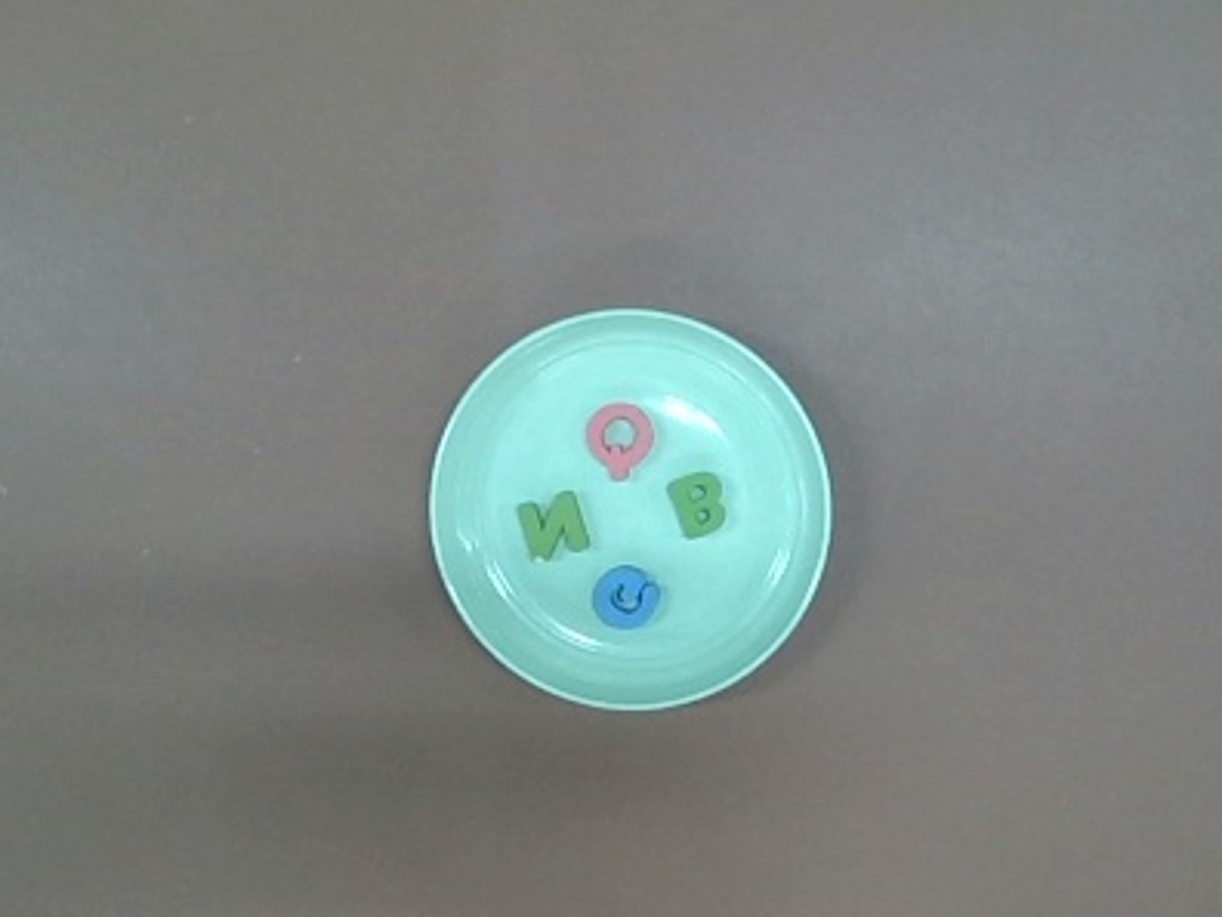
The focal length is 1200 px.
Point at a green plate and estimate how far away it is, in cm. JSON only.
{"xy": [627, 504], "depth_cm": 60.9}
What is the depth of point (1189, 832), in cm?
62.6
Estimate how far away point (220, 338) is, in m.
0.61
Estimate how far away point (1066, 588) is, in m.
0.61
